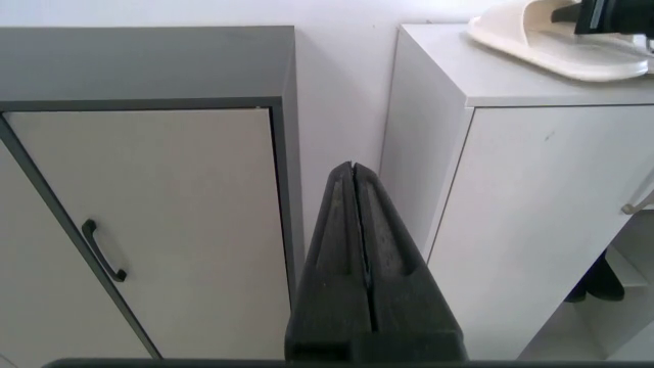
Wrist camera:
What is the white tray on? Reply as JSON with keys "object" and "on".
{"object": "white tray", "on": "white cabinet"}
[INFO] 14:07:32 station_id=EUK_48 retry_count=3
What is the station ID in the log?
The station ID in the log is EUK_48.
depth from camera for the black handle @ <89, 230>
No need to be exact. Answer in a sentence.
I'd say 36 cm.
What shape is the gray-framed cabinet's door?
The gray-framed cabinet's door is rectangular.
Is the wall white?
Yes, it's white.
